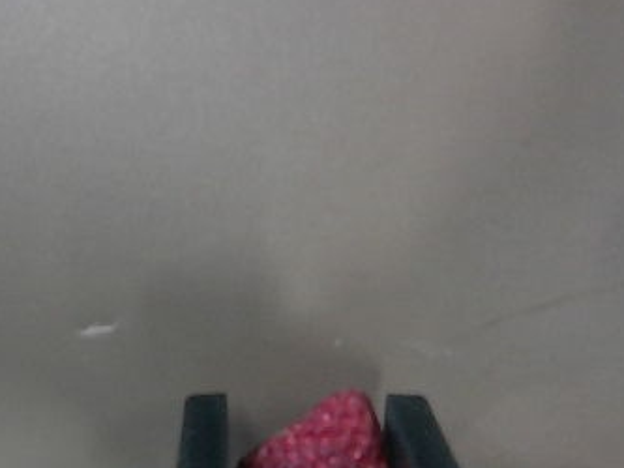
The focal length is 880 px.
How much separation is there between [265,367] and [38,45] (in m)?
0.066

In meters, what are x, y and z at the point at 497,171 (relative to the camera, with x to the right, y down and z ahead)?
(0.030, -0.010, 0.143)

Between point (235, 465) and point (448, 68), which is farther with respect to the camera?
point (235, 465)

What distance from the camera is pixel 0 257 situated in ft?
0.481

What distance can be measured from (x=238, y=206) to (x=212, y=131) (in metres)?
0.013

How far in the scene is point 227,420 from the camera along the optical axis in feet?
0.468

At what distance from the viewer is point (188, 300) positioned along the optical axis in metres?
0.150

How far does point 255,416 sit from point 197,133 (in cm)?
5.3

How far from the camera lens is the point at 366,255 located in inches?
5.82

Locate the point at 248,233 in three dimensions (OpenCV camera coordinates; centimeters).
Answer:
(-1.1, 0.0, 14.6)

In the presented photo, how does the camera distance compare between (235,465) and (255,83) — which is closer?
(255,83)

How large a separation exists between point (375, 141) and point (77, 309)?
2.31 inches

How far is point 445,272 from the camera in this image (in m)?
0.149

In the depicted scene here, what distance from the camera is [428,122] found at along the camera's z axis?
0.141 metres

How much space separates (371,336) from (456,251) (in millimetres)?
21

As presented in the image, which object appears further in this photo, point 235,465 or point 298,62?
point 235,465

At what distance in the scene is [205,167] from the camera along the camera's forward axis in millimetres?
142

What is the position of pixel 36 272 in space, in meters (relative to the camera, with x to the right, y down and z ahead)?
(-0.047, 0.007, 0.148)

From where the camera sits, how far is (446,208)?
14.5 centimetres

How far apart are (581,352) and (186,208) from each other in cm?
7.2

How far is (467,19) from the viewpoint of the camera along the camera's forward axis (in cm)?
13.6
